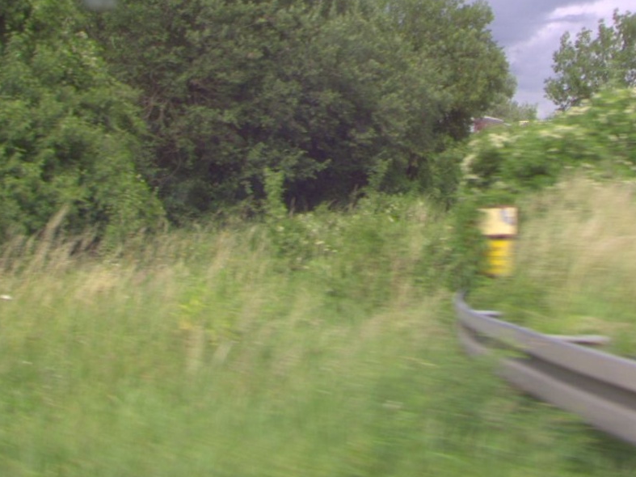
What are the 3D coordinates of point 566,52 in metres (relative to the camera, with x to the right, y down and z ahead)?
(13.66, -9.81, 43.36)

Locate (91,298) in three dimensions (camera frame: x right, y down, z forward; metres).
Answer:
(-1.95, 0.49, 6.85)

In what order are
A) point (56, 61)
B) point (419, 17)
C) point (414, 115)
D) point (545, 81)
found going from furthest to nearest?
point (545, 81) → point (419, 17) → point (414, 115) → point (56, 61)

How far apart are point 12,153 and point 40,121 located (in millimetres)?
789

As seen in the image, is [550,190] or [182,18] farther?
[182,18]

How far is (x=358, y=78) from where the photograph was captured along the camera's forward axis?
18.8 m

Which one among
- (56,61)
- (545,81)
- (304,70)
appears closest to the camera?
(56,61)

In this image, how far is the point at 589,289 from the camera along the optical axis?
5523 mm

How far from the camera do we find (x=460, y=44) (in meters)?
30.7

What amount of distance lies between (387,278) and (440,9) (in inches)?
921

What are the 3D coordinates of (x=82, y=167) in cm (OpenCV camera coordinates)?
(-383, -111, 1276)

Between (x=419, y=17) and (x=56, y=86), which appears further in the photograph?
(x=419, y=17)

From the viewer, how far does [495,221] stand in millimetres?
6742

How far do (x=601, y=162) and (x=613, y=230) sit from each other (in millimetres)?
2970

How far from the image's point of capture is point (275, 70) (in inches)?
761

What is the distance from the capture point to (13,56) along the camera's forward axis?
11.9 metres

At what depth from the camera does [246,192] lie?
20686 millimetres

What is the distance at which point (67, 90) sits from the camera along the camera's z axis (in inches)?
495

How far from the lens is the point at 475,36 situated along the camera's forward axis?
3060 cm

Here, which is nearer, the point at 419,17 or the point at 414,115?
the point at 414,115

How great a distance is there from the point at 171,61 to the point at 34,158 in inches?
276

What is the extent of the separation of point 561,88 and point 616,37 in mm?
4318

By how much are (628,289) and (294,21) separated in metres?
14.4
